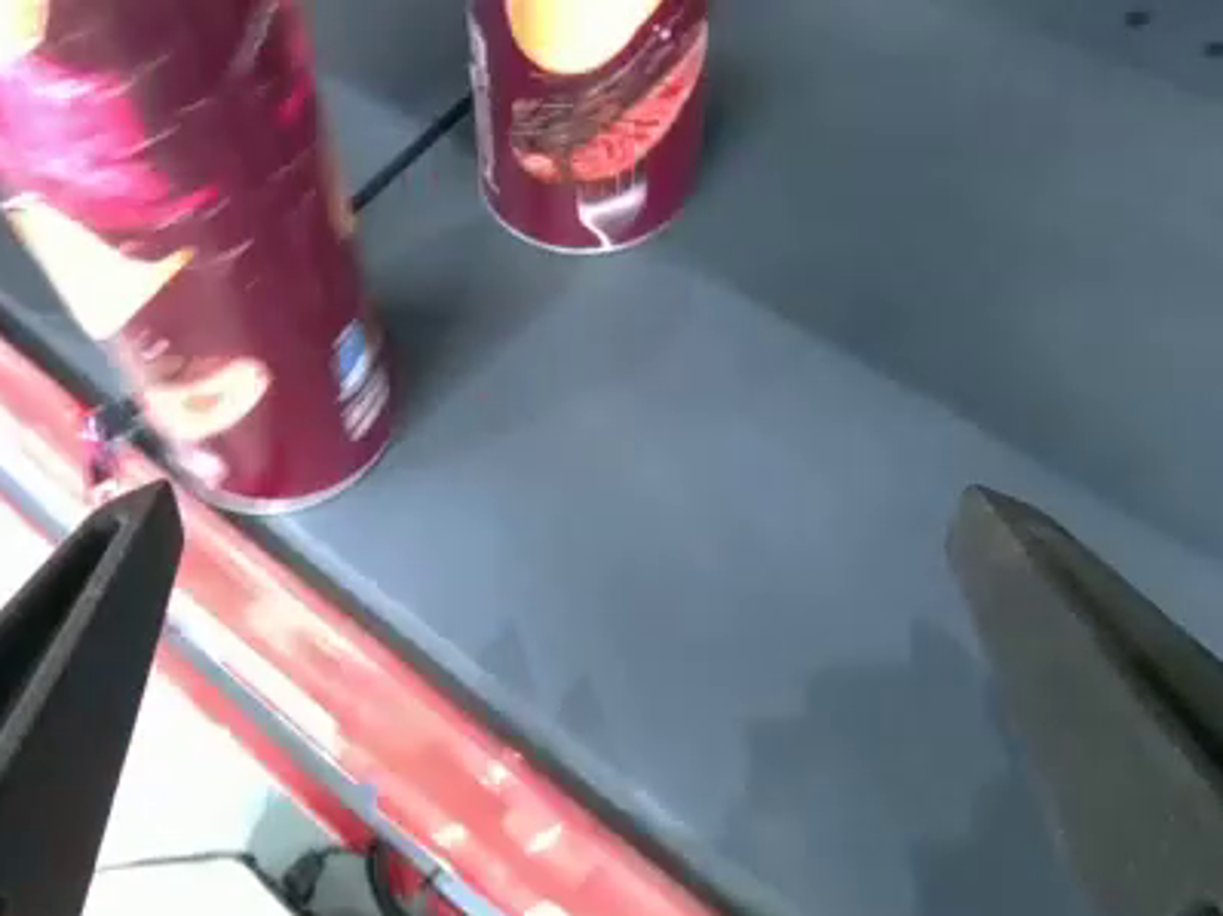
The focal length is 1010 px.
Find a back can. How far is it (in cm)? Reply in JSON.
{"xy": [586, 111], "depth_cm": 25.7}
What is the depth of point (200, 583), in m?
0.27
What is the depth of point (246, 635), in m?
0.26
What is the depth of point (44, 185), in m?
0.16
